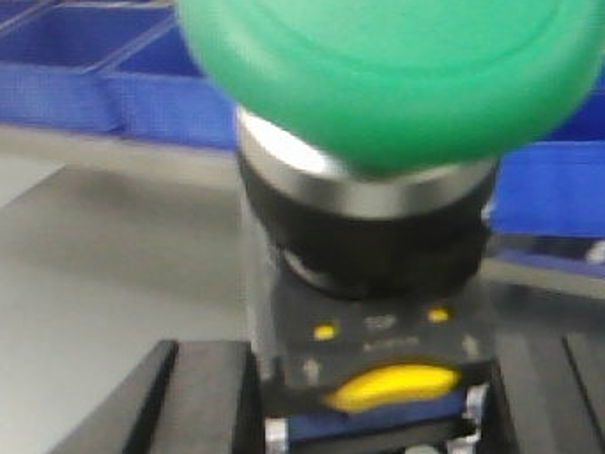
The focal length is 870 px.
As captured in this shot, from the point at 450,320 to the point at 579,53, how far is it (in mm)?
34

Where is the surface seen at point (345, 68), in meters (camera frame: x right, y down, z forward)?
(0.005, -0.017, 0.093)

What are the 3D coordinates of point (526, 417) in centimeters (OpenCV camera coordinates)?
(2.5, 2.1, 9.7)

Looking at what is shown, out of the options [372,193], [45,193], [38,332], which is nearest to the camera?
[372,193]

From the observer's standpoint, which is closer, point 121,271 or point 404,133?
point 404,133

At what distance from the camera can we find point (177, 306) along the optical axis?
6.305 feet

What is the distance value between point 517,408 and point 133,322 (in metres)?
1.868

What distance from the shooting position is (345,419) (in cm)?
10.6

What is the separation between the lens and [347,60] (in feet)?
0.306

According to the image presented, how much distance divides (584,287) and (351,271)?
4.239 feet

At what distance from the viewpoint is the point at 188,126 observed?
165.4cm

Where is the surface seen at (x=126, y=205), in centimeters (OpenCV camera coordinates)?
(-46.2, -5.8, 235.0)

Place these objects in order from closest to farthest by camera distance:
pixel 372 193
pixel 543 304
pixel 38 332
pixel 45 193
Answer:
pixel 372 193, pixel 543 304, pixel 38 332, pixel 45 193

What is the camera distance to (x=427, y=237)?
0.091 metres

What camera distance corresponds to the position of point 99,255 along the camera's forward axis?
2.175 m

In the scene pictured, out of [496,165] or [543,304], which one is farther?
[543,304]

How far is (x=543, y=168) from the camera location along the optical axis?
1386 millimetres

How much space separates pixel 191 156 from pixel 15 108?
0.495 metres

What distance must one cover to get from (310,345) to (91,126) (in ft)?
5.824

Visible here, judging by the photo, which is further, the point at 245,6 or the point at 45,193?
the point at 45,193

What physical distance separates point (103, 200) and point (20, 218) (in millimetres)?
230

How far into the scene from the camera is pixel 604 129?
1.622m

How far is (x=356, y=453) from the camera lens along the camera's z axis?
111mm
